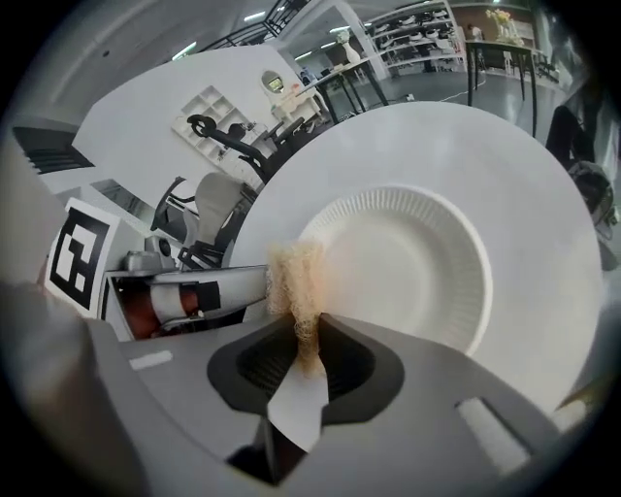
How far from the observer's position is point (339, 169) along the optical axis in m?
0.199

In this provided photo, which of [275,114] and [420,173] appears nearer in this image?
[420,173]

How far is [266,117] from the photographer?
6.544ft

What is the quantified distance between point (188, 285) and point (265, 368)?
2.68 inches

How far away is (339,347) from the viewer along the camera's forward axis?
7.8 centimetres

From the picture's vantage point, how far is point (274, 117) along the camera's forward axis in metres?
2.058

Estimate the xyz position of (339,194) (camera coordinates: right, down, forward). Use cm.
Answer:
(3.5, -6.0, 17.8)

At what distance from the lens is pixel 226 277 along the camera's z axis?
0.091 m

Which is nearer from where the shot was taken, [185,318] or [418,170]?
[185,318]

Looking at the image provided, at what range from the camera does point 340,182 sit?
0.613 ft

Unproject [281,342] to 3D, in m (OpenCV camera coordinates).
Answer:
(-0.019, 0.065, 0.084)

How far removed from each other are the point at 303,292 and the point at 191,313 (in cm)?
8.0

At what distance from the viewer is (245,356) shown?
5.3cm

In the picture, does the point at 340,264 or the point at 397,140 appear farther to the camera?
the point at 397,140

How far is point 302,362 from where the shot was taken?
10.2 cm

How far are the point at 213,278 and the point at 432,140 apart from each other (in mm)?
263

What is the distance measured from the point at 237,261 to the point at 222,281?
0.571ft

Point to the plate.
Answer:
(408, 261)
